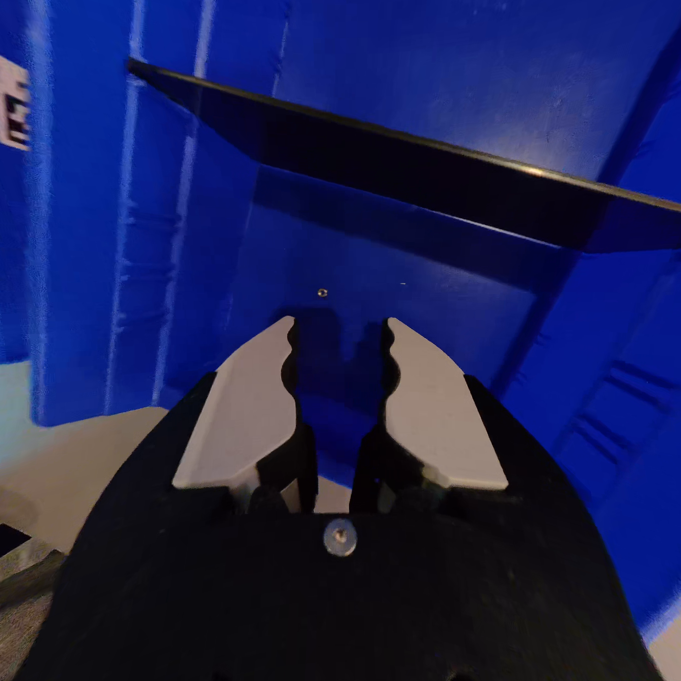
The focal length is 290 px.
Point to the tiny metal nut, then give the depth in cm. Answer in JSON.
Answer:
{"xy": [322, 292], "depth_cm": 18.0}

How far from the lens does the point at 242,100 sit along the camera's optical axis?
0.09 m

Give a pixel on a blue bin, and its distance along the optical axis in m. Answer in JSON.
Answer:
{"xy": [442, 73], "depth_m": 0.141}

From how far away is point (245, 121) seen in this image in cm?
10.8

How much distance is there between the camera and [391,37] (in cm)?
14.2

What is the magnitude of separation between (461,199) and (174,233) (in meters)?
0.13

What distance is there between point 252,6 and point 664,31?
179 mm

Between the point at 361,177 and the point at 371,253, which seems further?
the point at 371,253

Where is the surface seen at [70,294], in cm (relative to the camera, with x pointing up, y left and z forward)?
(1.7, 10.0, 10.5)

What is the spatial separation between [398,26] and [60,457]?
412 millimetres

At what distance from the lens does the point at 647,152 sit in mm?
125

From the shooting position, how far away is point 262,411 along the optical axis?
79 mm

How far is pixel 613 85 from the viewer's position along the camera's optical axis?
129mm

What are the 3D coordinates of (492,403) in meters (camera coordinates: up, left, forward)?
(-0.018, -0.044, 0.083)

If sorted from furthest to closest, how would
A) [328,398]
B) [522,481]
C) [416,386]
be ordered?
[328,398] → [416,386] → [522,481]

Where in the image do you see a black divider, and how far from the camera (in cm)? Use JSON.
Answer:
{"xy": [368, 147], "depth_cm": 9.7}

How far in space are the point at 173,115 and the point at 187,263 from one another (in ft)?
0.20

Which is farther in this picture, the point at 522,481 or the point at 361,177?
the point at 361,177

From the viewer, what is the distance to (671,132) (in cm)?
11.7

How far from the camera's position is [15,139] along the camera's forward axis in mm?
158
